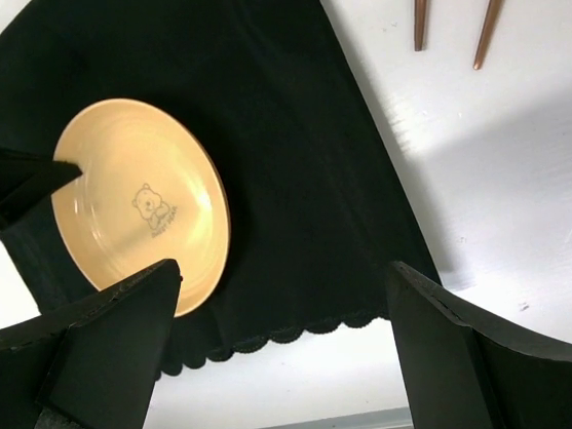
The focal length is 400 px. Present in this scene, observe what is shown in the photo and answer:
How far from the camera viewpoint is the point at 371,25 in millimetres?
269

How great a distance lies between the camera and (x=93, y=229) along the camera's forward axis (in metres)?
0.411

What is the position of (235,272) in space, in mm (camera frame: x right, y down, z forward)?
(-44, 51, 355)

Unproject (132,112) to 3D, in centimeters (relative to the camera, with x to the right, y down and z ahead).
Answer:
(-13.1, -8.8, 34.8)

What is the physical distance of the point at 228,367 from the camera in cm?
39.6

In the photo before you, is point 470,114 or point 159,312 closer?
point 159,312

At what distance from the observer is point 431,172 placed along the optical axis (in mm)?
274

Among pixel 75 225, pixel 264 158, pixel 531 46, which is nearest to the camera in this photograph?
pixel 531 46

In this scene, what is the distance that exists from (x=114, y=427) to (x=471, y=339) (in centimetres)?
8.7

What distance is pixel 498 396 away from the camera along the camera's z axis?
0.066 m

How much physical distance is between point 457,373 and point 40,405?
0.081 metres

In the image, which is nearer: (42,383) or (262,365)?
(42,383)

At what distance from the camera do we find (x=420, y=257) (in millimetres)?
280

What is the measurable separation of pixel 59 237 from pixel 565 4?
492 millimetres

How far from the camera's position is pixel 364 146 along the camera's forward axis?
28.2cm

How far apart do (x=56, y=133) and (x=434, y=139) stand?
1.193ft

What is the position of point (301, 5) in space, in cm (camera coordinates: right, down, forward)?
(1.1, -14.5, 28.0)

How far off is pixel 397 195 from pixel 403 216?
0.015 metres

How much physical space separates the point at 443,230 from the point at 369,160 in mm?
71

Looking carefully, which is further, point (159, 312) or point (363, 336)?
point (363, 336)

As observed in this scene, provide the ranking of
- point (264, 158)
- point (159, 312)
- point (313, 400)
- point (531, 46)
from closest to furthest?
1. point (159, 312)
2. point (531, 46)
3. point (264, 158)
4. point (313, 400)

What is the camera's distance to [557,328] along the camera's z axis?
0.262 m

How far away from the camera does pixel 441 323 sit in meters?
0.092
